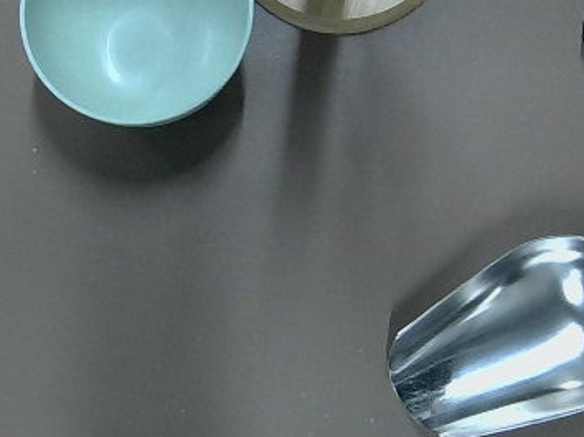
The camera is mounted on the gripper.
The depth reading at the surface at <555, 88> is 0.492 m.
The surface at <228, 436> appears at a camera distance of 0.454 m.
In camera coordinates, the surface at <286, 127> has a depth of 0.484 m.
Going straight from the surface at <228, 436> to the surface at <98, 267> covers 0.131 m.
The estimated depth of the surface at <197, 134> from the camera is 0.481 m.
